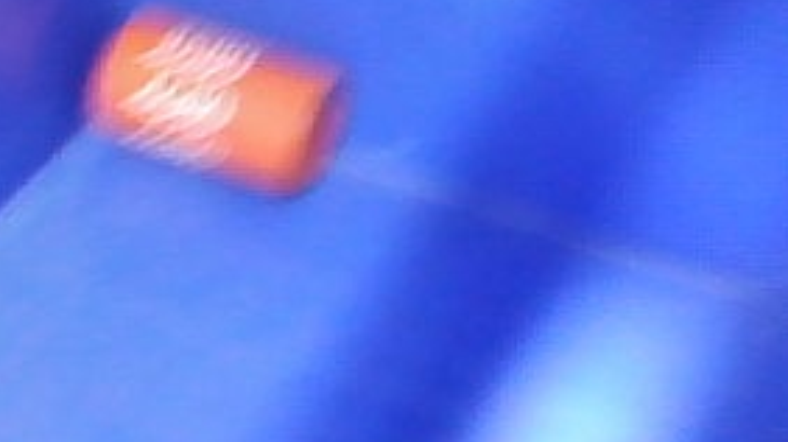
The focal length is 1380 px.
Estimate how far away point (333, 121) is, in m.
0.48
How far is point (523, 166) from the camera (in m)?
0.48
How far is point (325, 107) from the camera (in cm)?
47.3
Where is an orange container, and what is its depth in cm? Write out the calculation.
Position in the image: (188, 90)
Opposite edges: (99, 61), (335, 140)
Size in pixels = √((335 − 99)² + (140 − 61)²) = 249 px
Physical size ≈ 9.0 cm
Depth = focal length × physical size / size in pixels = 1380 × 9.0 / 249 = 49.9 cm
